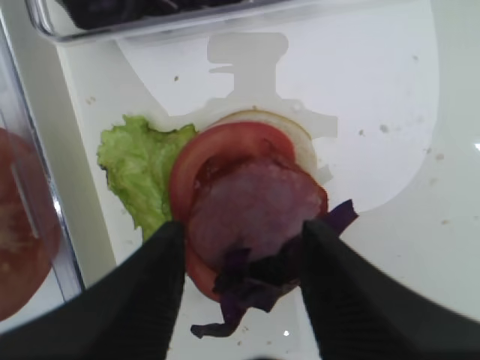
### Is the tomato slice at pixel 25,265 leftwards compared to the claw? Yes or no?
Yes

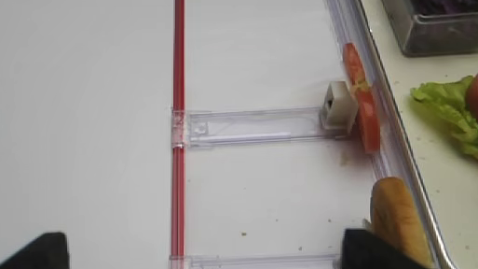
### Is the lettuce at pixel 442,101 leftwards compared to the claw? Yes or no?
No

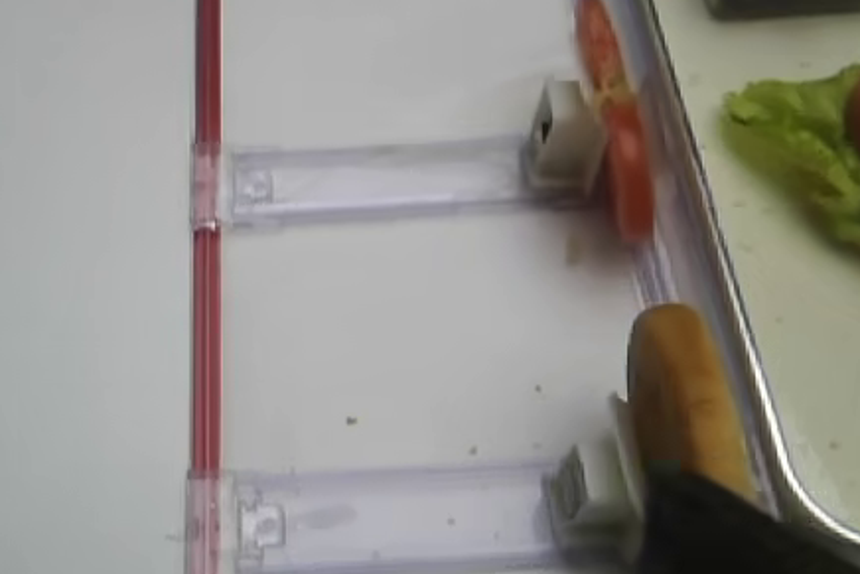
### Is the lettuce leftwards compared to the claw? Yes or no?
No

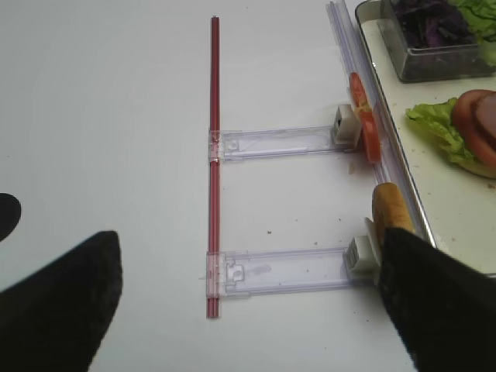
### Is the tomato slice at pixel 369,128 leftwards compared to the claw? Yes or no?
No

